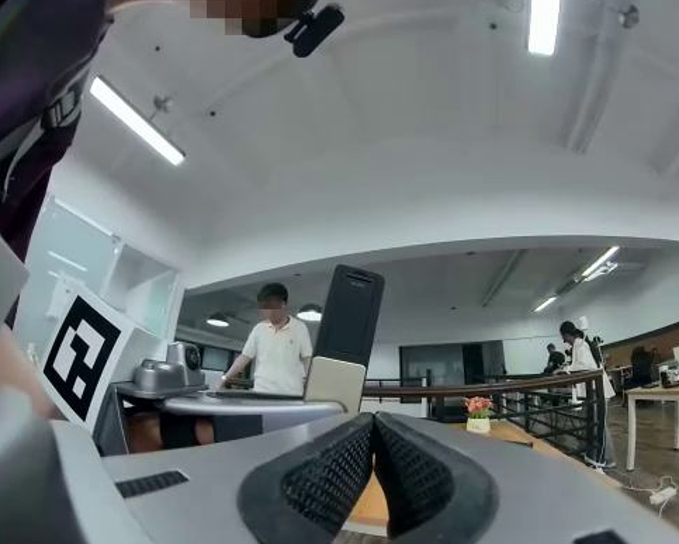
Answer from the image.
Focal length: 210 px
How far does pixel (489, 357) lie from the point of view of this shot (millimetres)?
4891 mm.
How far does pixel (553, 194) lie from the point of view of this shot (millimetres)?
1523 mm.
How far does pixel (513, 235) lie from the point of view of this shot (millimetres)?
1517 mm.
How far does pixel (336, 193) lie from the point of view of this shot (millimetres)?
2612 mm.
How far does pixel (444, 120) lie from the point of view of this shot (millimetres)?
2096 mm.
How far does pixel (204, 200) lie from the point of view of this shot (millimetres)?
3516 mm.
